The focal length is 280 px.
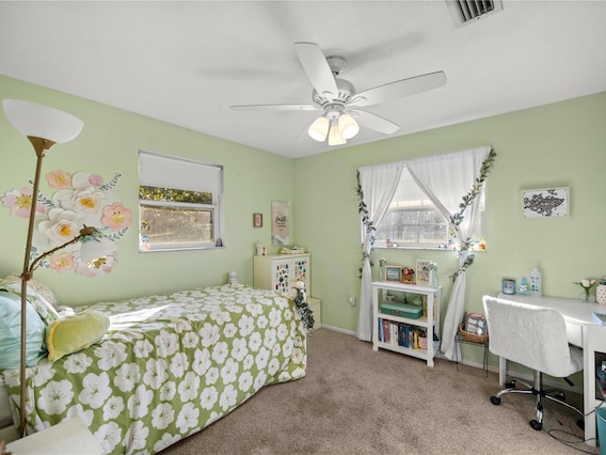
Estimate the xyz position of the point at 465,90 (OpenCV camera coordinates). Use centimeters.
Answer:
(131, -110, 220)

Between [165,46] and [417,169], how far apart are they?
2.57 m

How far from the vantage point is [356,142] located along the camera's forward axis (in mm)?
3572

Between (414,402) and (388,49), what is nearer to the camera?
(388,49)

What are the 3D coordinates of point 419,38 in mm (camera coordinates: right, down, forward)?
(691, -1106, 1622)

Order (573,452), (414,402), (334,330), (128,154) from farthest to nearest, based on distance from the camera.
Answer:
(334,330)
(128,154)
(414,402)
(573,452)

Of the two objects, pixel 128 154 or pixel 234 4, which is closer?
pixel 234 4

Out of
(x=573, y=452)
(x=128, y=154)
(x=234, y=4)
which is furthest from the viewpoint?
(x=128, y=154)

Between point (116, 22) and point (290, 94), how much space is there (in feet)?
3.83

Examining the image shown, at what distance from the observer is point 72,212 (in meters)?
2.37

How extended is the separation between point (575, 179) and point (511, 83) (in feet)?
3.34

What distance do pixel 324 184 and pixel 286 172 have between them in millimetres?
671

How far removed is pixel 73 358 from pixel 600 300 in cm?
360

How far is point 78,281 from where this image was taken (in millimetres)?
2414

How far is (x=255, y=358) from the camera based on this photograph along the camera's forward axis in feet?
7.69

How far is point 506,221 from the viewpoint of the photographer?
260 cm

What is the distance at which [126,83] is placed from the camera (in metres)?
2.19

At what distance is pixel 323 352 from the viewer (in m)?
3.12

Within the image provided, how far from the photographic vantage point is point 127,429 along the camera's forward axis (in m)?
1.67

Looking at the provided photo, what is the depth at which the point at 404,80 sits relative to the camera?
1498 millimetres

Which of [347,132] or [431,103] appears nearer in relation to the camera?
[347,132]

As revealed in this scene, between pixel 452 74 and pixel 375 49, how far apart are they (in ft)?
2.27

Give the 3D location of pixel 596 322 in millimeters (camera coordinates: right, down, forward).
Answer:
(1917, 615, 1746)
